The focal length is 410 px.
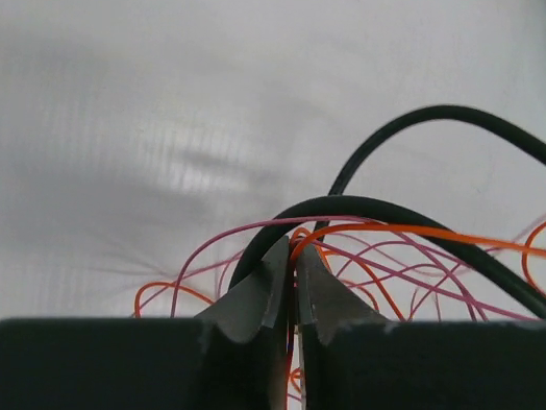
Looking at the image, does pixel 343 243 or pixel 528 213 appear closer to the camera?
pixel 343 243

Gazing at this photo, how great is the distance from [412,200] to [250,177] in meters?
0.110

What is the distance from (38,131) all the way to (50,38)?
0.127 ft

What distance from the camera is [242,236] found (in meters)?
0.213

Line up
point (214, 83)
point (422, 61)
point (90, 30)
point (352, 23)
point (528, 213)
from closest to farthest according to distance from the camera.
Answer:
point (90, 30) → point (214, 83) → point (352, 23) → point (422, 61) → point (528, 213)

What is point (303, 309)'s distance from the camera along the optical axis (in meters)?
0.085

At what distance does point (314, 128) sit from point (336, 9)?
0.216 feet

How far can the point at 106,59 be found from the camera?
17.9cm

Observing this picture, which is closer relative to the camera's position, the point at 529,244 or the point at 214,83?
the point at 214,83

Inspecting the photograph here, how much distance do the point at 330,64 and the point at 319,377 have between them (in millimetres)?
200

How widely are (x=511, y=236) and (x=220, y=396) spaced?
315 mm

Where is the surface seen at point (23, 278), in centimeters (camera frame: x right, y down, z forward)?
(-10.5, 3.1, 17.7)

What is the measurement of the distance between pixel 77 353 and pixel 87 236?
6.52 inches

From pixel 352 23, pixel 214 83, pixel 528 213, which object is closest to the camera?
pixel 214 83

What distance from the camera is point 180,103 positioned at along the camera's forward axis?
19.3 cm

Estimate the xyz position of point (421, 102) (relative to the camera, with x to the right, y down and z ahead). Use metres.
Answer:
(0.093, -0.064, 0.249)

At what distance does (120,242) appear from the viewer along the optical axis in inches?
7.50

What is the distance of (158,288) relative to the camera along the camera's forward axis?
200mm

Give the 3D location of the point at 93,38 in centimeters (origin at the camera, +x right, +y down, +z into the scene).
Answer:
(-7.6, -7.1, 17.6)

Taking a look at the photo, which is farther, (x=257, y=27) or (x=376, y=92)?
(x=376, y=92)

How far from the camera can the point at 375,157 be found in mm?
240

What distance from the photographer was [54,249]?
181 millimetres

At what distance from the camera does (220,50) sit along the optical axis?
0.198 meters
